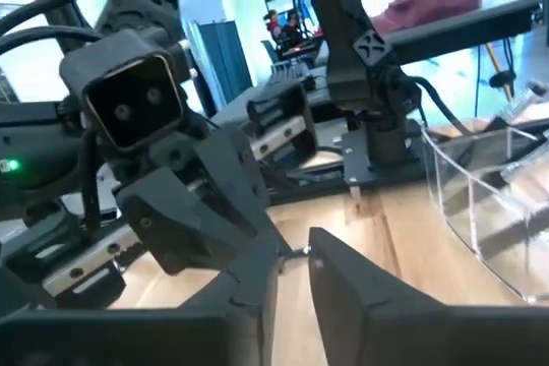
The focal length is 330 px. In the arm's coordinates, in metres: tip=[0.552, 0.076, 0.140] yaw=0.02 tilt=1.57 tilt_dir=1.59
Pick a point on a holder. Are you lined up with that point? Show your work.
Holder: at (541, 265)
Spot straight below the gripper: below the picture
Gap right in the picture ≈ 0.168 m
Gap up in the picture ≈ 0.115 m
Picture right, in the arm's axes = (cos(yaw), sin(yaw)) = (cos(0.02), sin(0.02)) = (1.000, 0.020)
Picture up, in the arm's axes = (-sin(yaw), cos(yaw)) = (-0.020, 1.000)
Move = gap right × picture right + gap up × picture up = 0.168 × (1.000, 0.020) + 0.115 × (-0.020, 1.000) = (0.166, 0.118) m
Goal = tip + move = (0.552, 0.076) + (0.166, 0.118) = (0.718, 0.194) m
Length of the move = √(0.166² + 0.118²) = 0.204 m
Lined up (within 0.02 m)? 0.204 ≥ 0.02, so no
